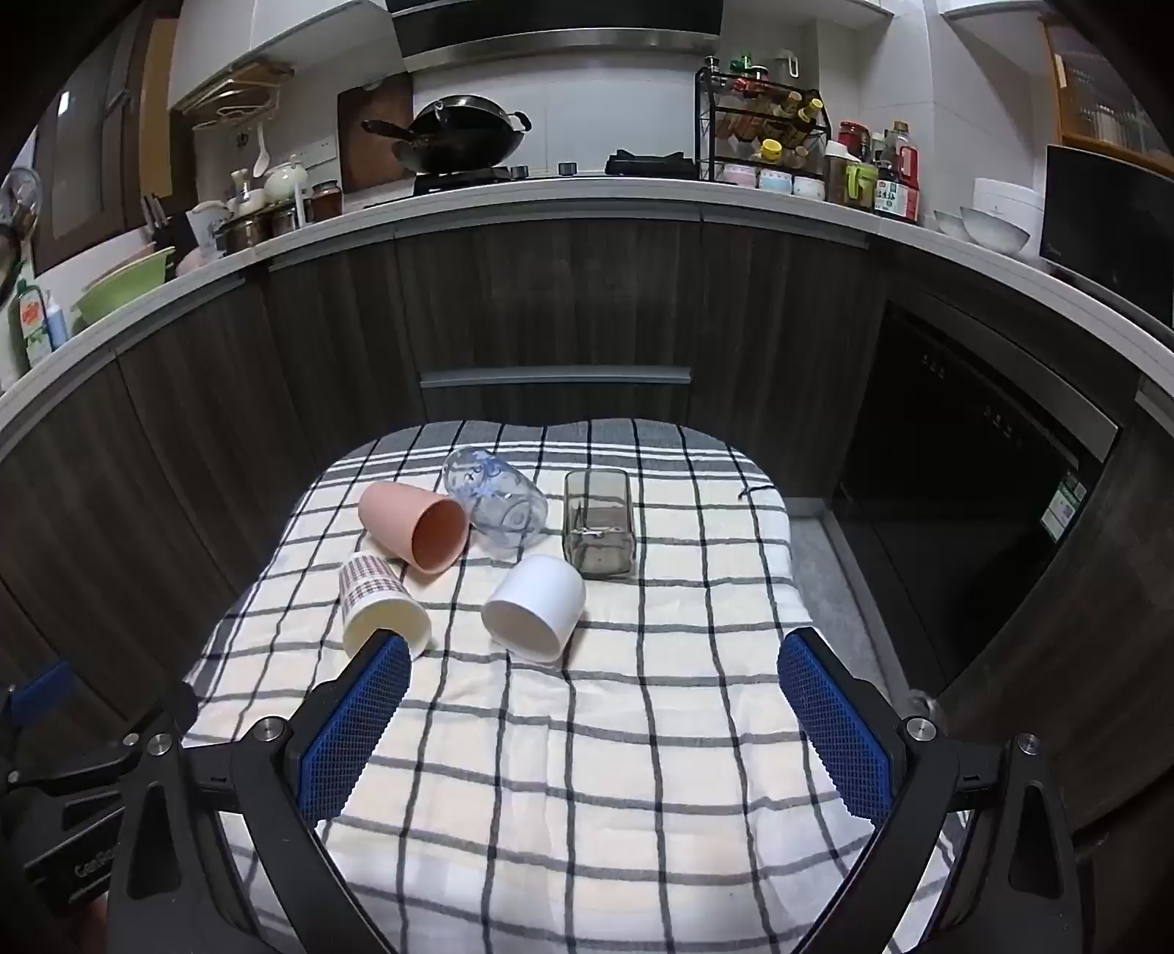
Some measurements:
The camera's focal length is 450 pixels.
Where is the checked cloth seen at (587, 734) relative to the houndstooth-patterned paper cup seen at (378, 599) in the image, left or right? Format: JSON
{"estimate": "right"}
Along the camera's axes, how far is it from the houndstooth-patterned paper cup seen at (378, 599) to the pink cup seen at (412, 525) in each of left/right, up/down and forward/back? Give it in cm. Count left and down and forward as positive. Format: JSON
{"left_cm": 0.0, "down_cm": -5.1, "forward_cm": 7.0}
How do I get the plain white cup seen at (535, 605) to the location of the checked cloth seen at (587, 734)? Answer in camera directions: left/right, up/down, forward/back. Give it in cm. Use signs: + is left and down and forward. Format: JSON
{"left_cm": -3.6, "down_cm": 9.2, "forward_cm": -1.6}
